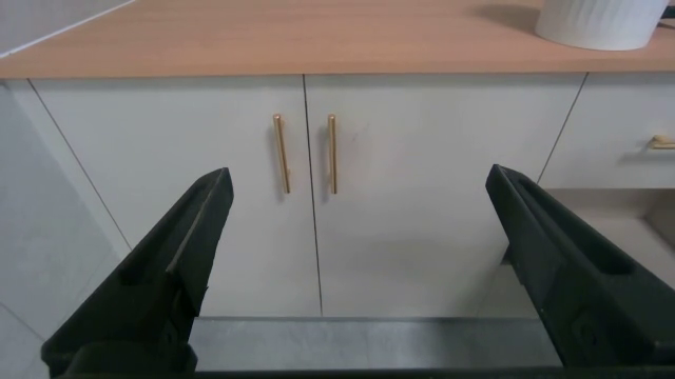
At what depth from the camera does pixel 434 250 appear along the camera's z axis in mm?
716

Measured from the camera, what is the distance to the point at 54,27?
57.7 cm

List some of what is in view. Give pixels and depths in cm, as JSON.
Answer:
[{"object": "white cabinet doors", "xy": [305, 190], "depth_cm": 60.9}]

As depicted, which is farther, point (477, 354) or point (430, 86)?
point (477, 354)

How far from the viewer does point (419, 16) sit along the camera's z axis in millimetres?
684

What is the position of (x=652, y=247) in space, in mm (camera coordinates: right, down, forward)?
(677, 117, 719)

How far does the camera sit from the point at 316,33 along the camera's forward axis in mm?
558

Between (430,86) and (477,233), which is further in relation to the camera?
(477,233)

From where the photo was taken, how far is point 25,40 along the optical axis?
0.528m

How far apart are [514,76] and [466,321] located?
2.436 feet

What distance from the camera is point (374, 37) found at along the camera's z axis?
54.4 centimetres

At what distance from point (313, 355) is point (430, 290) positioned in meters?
0.365

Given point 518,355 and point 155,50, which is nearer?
point 155,50

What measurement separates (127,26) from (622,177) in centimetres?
90.9

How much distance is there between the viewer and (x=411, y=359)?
0.902m

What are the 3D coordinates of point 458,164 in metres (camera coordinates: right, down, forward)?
(0.209, -0.048, 0.576)

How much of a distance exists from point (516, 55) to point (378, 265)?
0.471 metres

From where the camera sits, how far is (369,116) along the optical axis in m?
0.516
